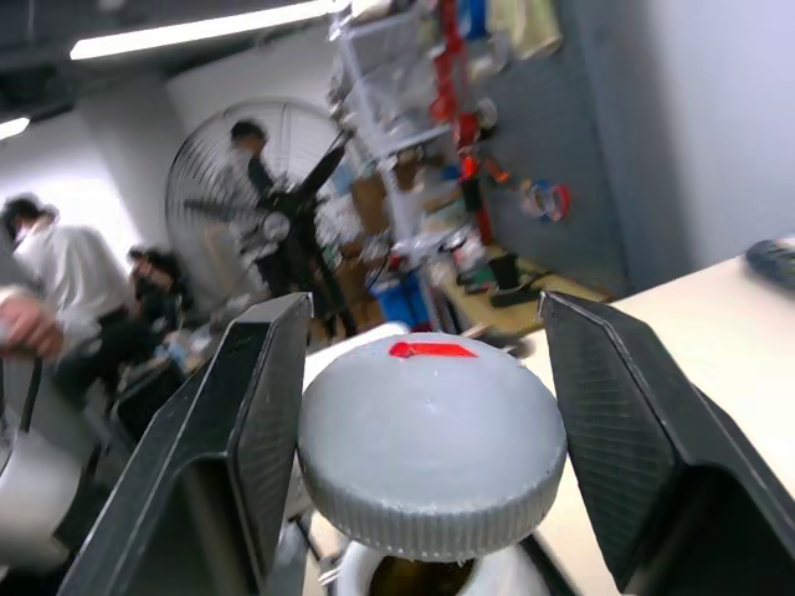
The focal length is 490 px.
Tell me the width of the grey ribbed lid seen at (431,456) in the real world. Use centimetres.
Approximately 4.5cm.

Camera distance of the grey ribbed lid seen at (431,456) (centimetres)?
It's 7.9cm away.

